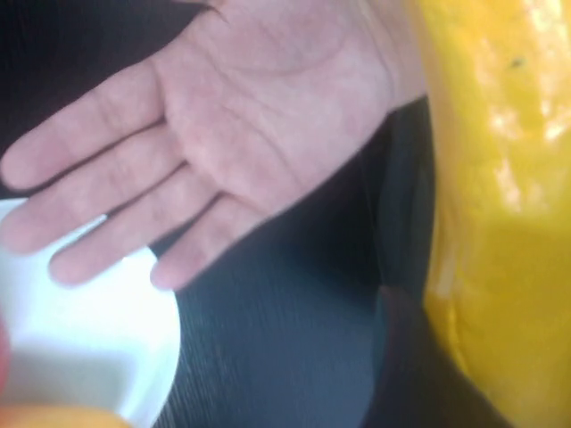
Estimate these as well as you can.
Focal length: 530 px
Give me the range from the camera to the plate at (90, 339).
35 cm
